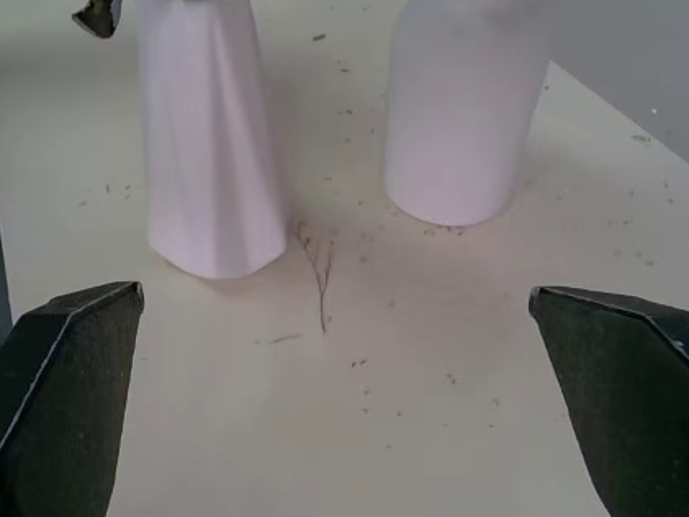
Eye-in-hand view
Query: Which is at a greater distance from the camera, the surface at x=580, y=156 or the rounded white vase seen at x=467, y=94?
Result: surface at x=580, y=156
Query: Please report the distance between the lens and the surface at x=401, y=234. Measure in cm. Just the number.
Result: 36.0
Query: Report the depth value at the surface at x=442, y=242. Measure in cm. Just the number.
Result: 35.8
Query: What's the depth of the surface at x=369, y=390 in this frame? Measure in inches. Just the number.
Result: 11.7
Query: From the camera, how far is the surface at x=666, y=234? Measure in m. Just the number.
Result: 0.369
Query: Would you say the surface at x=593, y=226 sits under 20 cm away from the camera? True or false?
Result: False.
